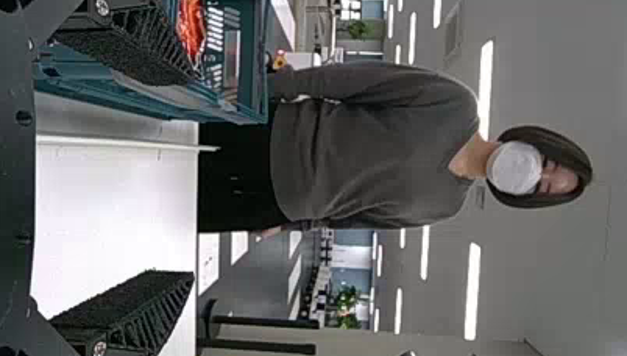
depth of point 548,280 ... 8.7 ft.
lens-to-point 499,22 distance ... 12.2 ft.
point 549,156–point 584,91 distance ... 6.9 ft.
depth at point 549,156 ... 2.6 ft.
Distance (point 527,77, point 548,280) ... 6.0 ft.
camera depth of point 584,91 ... 7.7 ft.
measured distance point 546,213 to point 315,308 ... 24.2 ft.
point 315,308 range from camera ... 29.8 ft.
